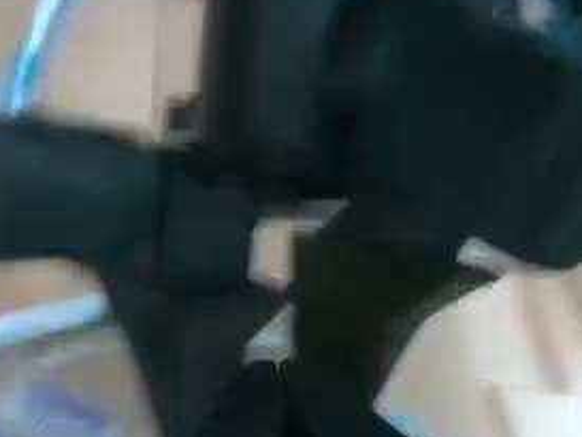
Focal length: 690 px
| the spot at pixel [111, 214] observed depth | 12 cm |
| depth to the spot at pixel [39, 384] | 20 cm |
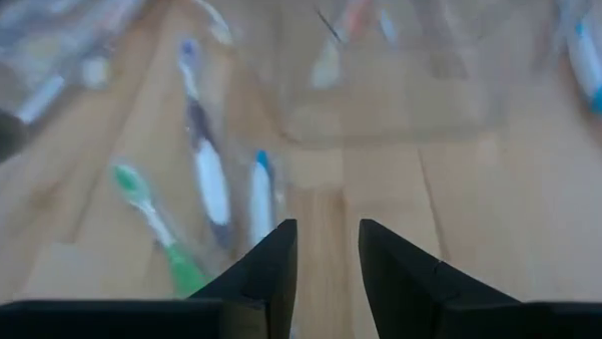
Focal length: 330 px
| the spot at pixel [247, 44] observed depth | 27 cm |
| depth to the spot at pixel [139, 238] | 18 cm |
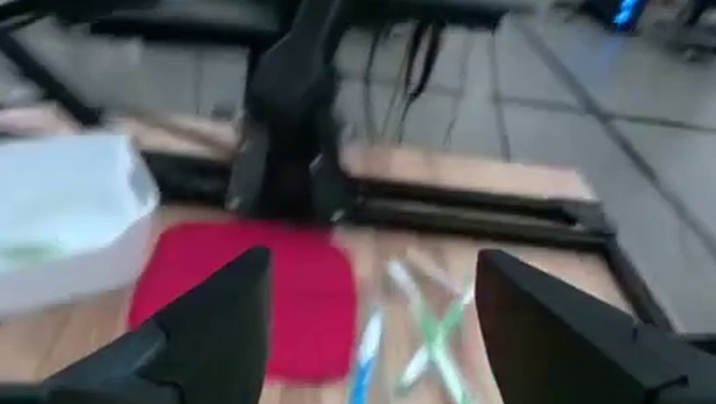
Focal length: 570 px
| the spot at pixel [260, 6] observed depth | 93 cm |
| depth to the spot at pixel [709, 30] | 437 cm |
